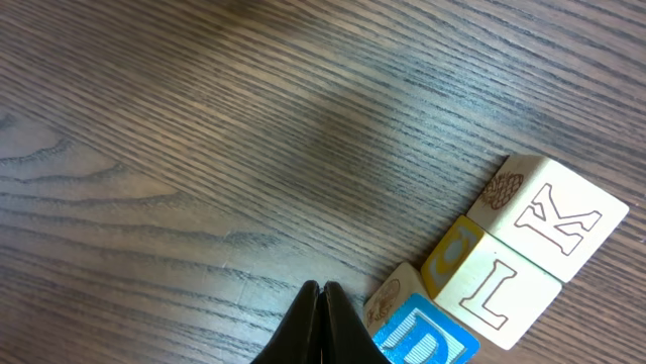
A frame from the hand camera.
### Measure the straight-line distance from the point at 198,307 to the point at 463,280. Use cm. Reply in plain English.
The direct distance between the point at 198,307 and the point at 463,280 works out to 12.0 centimeters.

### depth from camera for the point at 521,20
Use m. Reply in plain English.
The point at 521,20 is at a depth of 0.125 meters.

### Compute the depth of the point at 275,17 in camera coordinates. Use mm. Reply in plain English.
The point at 275,17 is at a depth of 137 millimeters.

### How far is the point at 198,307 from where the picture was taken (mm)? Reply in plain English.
From the lens, the point at 198,307 is about 156 millimeters away.

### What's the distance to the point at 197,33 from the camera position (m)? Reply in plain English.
The estimated depth of the point at 197,33 from the camera is 0.142 meters.

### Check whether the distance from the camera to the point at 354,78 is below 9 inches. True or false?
True

